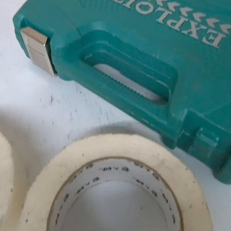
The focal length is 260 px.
distance camera to point (28,91): 255 mm
the teal tool case seen at (165,47) depth (from camera): 214 mm
Distance (the teal tool case seen at (165,47), the roll seen at (195,204)): 116 mm
